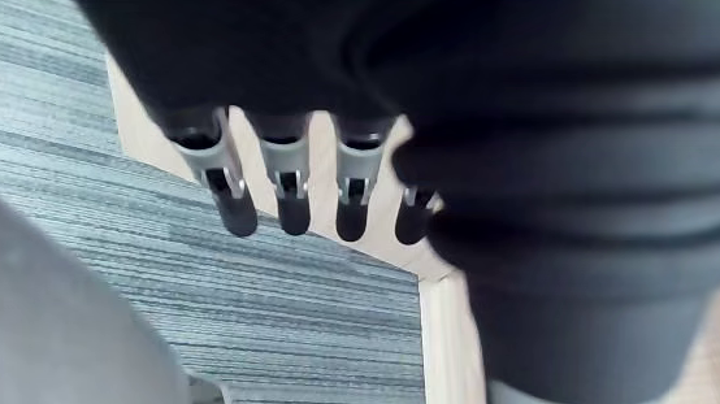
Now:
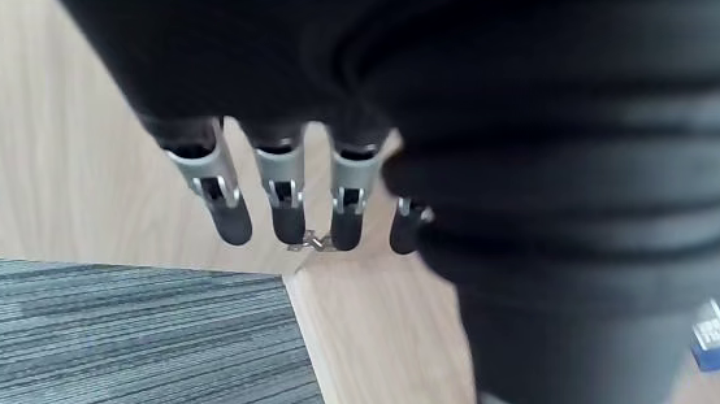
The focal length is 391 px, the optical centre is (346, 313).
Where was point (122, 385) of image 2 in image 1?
[234, 337]
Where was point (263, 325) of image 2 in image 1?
[385, 327]
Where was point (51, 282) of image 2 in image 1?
[204, 215]
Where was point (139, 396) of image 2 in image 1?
[246, 355]
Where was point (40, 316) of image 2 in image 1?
[184, 243]
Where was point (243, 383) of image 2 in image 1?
[348, 381]
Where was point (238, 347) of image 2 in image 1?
[354, 341]
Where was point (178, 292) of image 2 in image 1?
[314, 265]
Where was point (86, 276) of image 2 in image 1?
hidden
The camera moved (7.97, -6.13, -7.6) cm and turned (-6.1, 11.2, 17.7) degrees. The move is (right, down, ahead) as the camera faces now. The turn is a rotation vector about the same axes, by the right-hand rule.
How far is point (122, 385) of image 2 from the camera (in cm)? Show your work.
In image 1: (234, 337)
Lens distortion: small
With the camera's turn undone = (234, 337) rotated by (6.1, -11.2, -17.7) degrees = (155, 344)
Disparity in y = 344 - 385 = -41 px
Pixels from centre = 344 - 313 = 31 px
Depth = (focal length · move down - pixels from centre · move ahead) / disparity = (391 · (-6.13) - 31 · (-7.6)) / (-41) = (-2396.83 - (-235.6)) / (-41) = -2161.23 / (-41) = 52.7 cm
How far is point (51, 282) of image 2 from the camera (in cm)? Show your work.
In image 1: (204, 215)
Lens distortion: small
With the camera's turn undone = (204, 215) rotated by (6.1, -11.2, -17.7) degrees = (70, 225)
Disparity in y = 225 - 282 = -57 px
Pixels from centre = 225 - 313 = -88 px
Depth = (focal length · move down - pixels from centre · move ahead) / disparity = (391 · (-6.13) - (-88) · (-7.6)) / (-57) = (-2396.83 - 668.8) / (-57) = -3065.63 / (-57) = 53.8 cm
